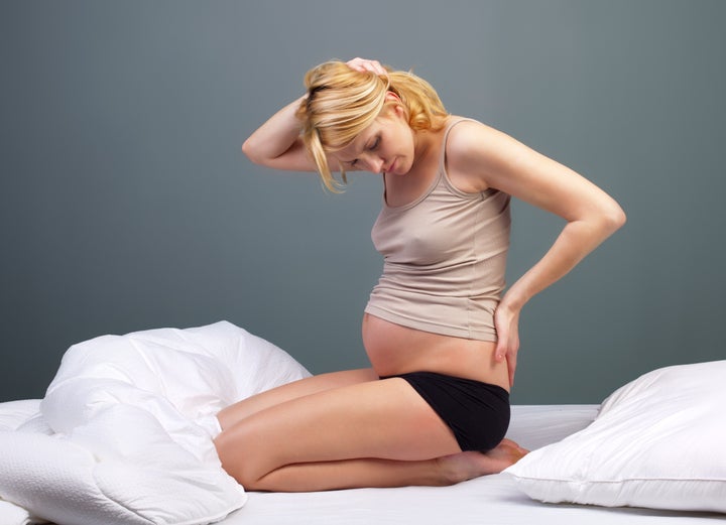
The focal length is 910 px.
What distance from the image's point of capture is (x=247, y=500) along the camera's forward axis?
187cm

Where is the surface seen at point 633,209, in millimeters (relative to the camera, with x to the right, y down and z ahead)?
(1067, -211, 3586)

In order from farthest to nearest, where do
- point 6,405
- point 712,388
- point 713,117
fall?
1. point 713,117
2. point 6,405
3. point 712,388

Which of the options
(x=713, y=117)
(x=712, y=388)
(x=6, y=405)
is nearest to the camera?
(x=712, y=388)

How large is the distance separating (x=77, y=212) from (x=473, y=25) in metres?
1.83

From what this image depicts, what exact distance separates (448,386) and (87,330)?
2.39 m

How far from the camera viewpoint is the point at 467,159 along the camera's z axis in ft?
6.41

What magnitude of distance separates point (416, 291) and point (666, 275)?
6.25ft

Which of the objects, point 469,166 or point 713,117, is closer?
point 469,166

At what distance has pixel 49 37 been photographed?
382 centimetres

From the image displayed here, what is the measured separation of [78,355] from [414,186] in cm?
95

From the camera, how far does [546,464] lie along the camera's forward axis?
1.73 metres

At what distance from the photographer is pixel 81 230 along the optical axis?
3.87 m

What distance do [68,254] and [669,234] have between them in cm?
248

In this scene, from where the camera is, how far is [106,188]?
151 inches

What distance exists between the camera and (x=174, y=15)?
376 centimetres

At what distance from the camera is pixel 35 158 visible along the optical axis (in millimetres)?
3877

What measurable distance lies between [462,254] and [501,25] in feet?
6.22

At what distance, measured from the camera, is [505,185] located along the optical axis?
6.38 ft

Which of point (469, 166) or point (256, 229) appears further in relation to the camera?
point (256, 229)

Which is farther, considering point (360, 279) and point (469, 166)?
point (360, 279)

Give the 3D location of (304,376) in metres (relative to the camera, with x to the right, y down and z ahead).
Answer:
(-0.17, 0.33, 2.66)

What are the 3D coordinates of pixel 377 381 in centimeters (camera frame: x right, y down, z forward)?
(3, 25, 195)
